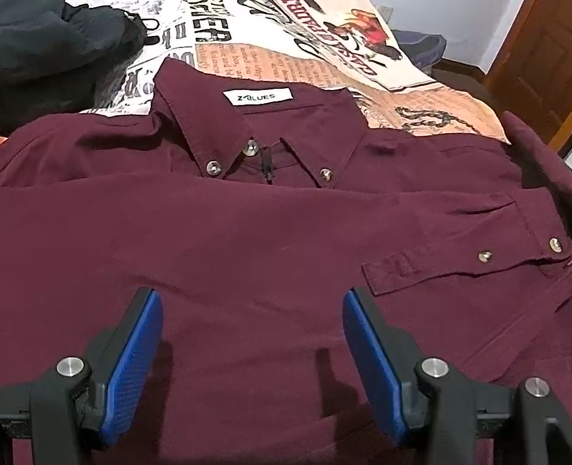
estimated 3D distance, point [234, 176] to the bed seen at [313, 14]: 19.3 inches.
camera-to-maroon button-down shirt seen at [193, 272] distance: 7.3 inches.
the bed seen at [313, 14] observed depth: 23.0 inches.
point [225, 171]-point [439, 24] closer to camera: Point [225, 171].
range offset point [522, 106] behind the black garment seen at [7, 68]: 57.5 inches.
point [415, 53]-point [234, 176] closer to camera: Point [234, 176].
point [361, 125] z distance from camera: 12.5 inches.
point [485, 191] z-depth: 11.4 inches.
